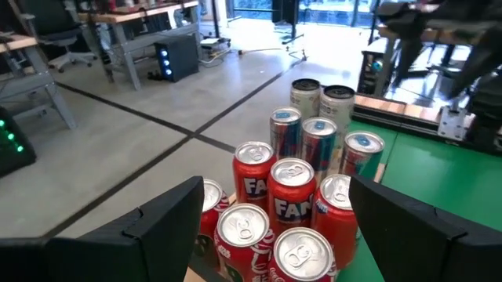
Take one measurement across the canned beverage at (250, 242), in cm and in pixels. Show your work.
Physical size: about 5.8 cm
Endpoints: (215, 242), (273, 242)
Size in the image = 273 - 215 = 58 px
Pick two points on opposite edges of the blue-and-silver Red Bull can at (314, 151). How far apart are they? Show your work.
Physical size: about 4.7 cm
Endpoints: (302, 151), (332, 151)
Size in the image = 332 - 302 = 30 px
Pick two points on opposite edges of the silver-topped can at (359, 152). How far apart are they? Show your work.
Physical size: about 4.9 cm
Endpoints: (344, 150), (381, 157)
Size in the image = sqrt((381 - 344)^2 + (157 - 150)^2) = 38 px
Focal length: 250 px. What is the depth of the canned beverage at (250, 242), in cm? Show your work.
Depth = focal length * physical size / size in the image = 250 * 5.8 / 58 = 25.0 cm
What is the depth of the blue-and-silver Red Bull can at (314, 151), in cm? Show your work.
Depth = focal length * physical size / size in the image = 250 * 4.7 / 30 = 39.2 cm
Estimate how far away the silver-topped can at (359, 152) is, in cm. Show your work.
Depth = focal length * physical size / size in the image = 250 * 4.9 / 38 = 32.2 cm
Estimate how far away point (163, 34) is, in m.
3.021
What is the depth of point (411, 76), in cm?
298.5
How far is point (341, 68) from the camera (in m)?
3.190
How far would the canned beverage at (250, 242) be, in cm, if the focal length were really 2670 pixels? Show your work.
Depth = focal length * physical size / size in the image = 2670 * 5.8 / 58 = 267.0 cm
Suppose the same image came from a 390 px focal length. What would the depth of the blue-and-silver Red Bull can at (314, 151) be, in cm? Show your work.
Depth = focal length * physical size / size in the image = 390 * 4.7 / 30 = 61.1 cm
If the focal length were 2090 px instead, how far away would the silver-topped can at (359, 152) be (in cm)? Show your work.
Depth = focal length * physical size / size in the image = 2090 * 4.9 / 38 = 269.5 cm
